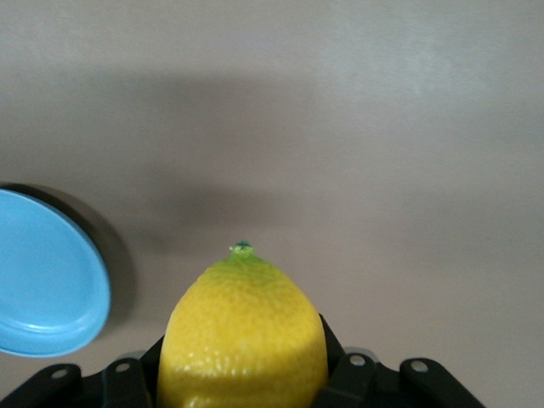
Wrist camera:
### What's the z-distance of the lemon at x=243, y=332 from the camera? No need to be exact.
roughly 10 centimeters

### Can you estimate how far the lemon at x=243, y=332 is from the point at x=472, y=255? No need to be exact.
roughly 30 centimeters

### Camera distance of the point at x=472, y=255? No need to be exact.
roughly 32 centimeters

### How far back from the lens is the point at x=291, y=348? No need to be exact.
roughly 10 centimeters

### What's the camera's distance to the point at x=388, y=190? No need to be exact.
roughly 30 centimeters

